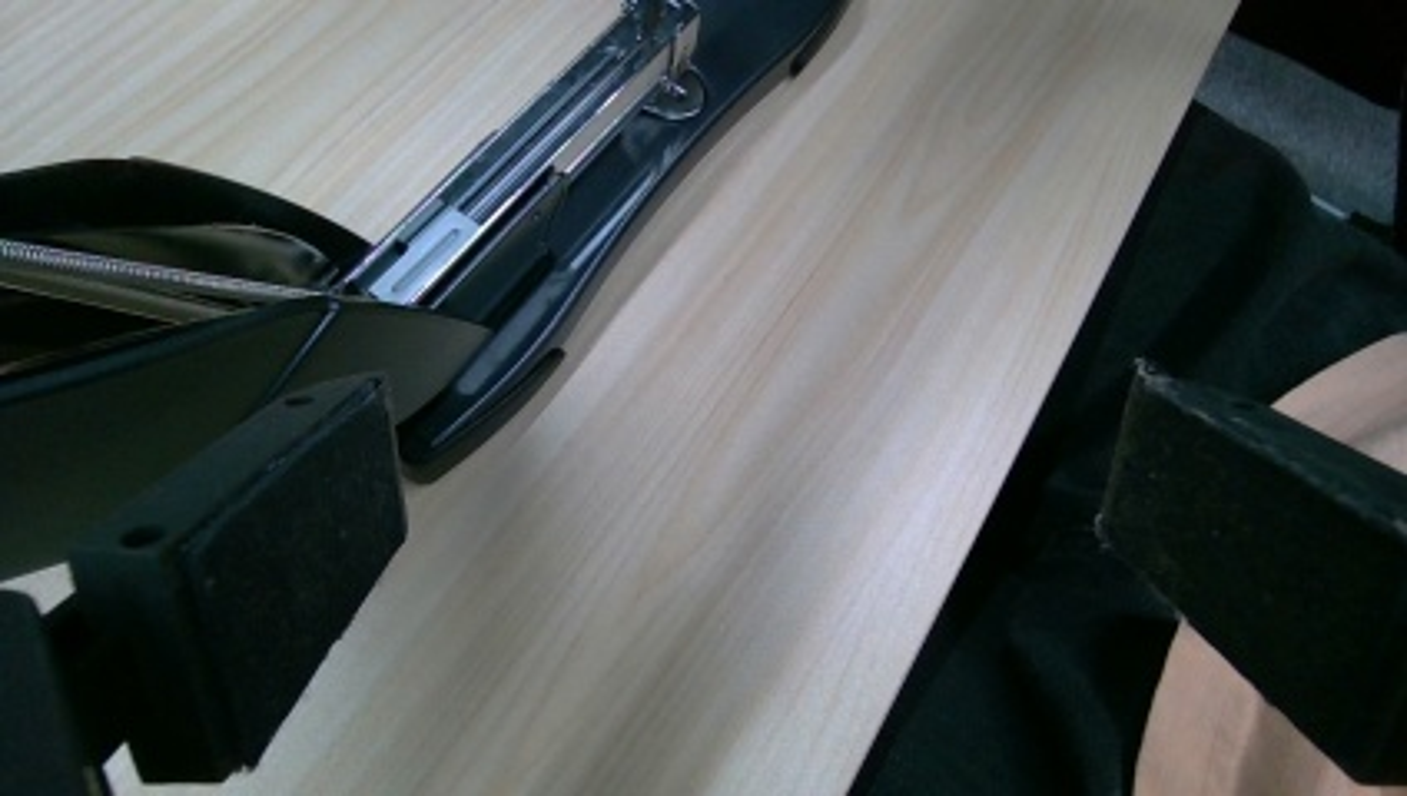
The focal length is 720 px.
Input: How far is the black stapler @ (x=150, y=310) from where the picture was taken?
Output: 102 millimetres.
